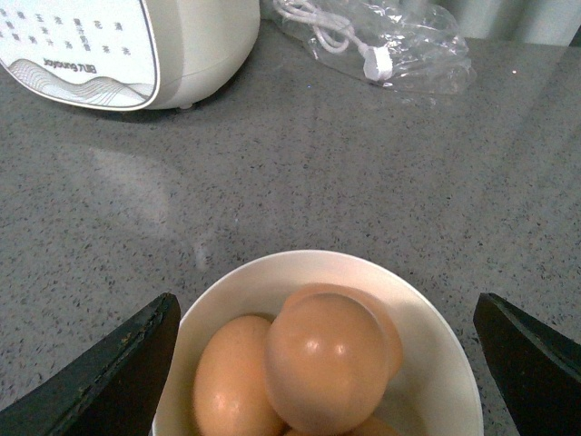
Find a white bowl. Give the pixel, then the depth in inches.
Answer:
(x=263, y=277), 6.5 inches
How much distance separates the camera from the point at (x=360, y=242)? Reply in plain English.
Answer:
9.2 inches, roughly.
Give the pixel coordinates of the top egg.
Answer:
(x=317, y=372)
